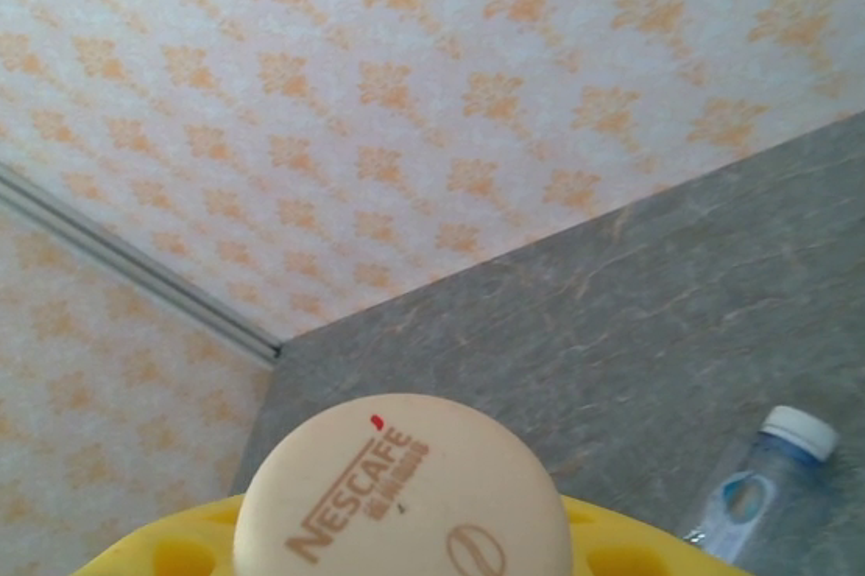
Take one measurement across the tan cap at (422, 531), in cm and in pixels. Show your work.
Actual size ≈ 3.5 cm
Edges: (236, 531), (569, 531)
Size in pixels = 569 - 236 = 333 px
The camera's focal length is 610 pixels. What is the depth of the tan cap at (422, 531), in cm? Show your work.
Distance = focal length · actual size / size in pixels = 610 · 3.5 / 333 = 6.4 cm
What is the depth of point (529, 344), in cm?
55.5
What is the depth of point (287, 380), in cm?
84.5
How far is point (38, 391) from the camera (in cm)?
73.2
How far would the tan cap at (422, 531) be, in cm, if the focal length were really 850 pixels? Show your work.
Distance = focal length · actual size / size in pixels = 850 · 3.5 / 333 = 8.9 cm
